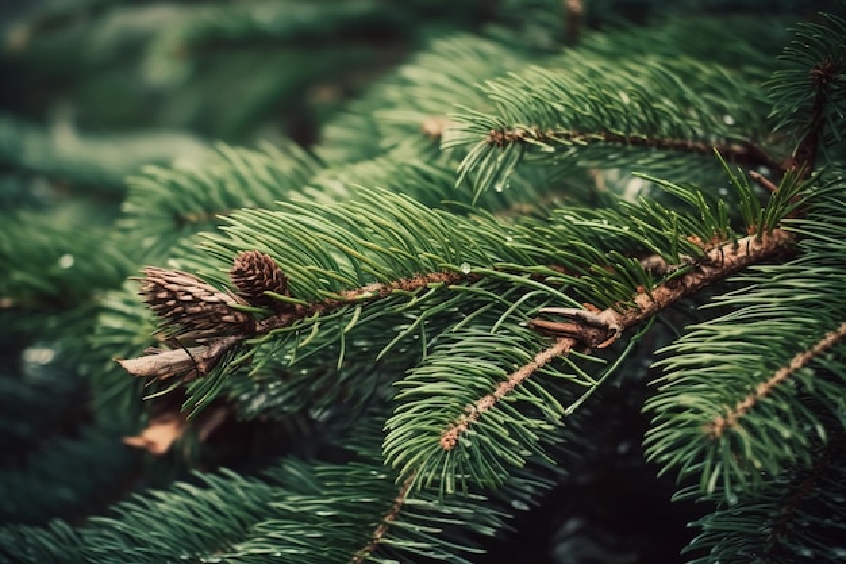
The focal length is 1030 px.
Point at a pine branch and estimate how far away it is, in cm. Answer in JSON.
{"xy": [623, 317], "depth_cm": 33.2}
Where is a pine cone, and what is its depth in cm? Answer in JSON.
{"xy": [192, 303], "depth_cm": 31.1}
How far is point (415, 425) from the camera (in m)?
0.316
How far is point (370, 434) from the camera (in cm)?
39.0
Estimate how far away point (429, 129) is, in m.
0.430
